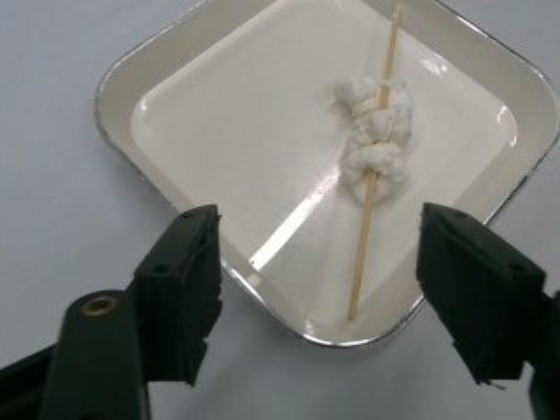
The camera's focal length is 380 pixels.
**How far away from the viewer does the skewer at column 370, row 188 sit? [inches]**
6.1 inches.

**In this picture, how far from the camera is the point at column 14, row 154? [inches]**
6.4 inches.

**Between the point at column 420, row 364 and the skewer at column 370, row 188, what's the distance? [inches]**
2.7 inches.

